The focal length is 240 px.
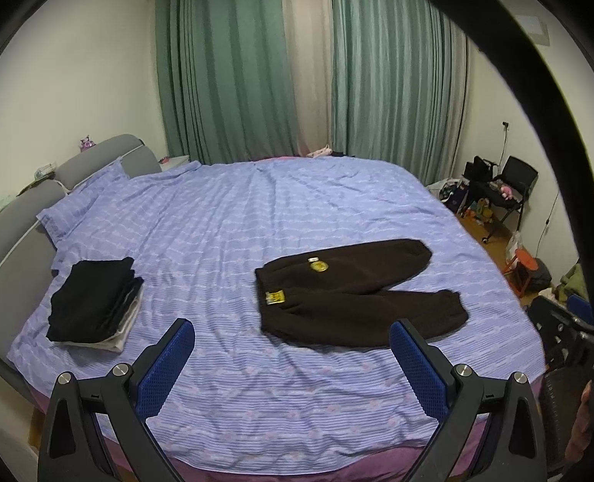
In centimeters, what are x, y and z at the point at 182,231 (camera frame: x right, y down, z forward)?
(-43.9, -4.2, 83.3)

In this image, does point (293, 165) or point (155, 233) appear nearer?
point (155, 233)

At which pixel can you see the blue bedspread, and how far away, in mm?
(256, 208), 940 mm

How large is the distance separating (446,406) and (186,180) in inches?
59.92

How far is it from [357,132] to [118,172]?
6.762ft

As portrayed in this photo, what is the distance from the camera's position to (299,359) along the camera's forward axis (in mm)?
441

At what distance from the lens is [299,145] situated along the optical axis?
88.51 inches

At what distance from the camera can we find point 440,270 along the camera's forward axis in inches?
25.74

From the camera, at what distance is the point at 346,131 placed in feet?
7.018

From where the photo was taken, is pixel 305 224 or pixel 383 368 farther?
pixel 305 224

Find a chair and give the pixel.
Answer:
(513, 185)

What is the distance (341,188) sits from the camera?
1.124 m

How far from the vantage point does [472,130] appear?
194.0 cm

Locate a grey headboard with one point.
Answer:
[23,212]

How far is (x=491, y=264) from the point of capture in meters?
0.689

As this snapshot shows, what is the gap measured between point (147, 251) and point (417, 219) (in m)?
1.080

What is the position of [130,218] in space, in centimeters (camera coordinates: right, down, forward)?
(-71.6, -10.7, 82.5)

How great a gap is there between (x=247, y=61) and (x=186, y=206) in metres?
1.679

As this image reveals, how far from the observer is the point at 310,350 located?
459 mm

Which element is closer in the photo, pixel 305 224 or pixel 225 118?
pixel 305 224
